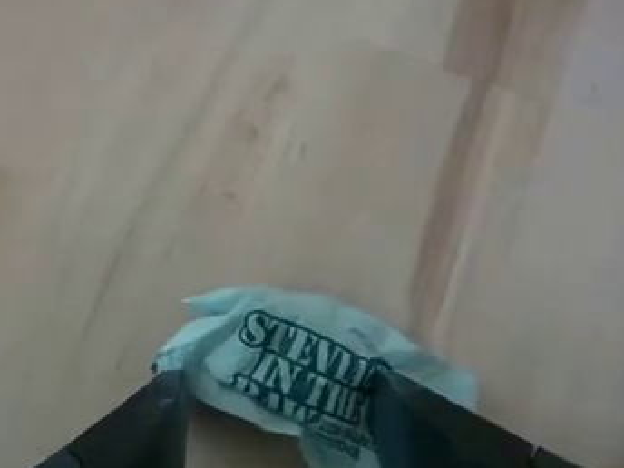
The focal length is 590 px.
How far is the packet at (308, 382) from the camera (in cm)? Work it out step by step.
True size ≈ 2.6 cm
Endpoints: (273, 432), (361, 310)
Size in pixels = √((361 - 273)² + (432 - 310)²) = 150 px
Distance = focal length × true size / size in pixels = 590 × 2.6 / 150 = 10.2 cm
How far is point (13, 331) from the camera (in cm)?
10.9
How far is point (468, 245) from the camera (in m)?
0.11
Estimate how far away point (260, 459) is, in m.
0.11
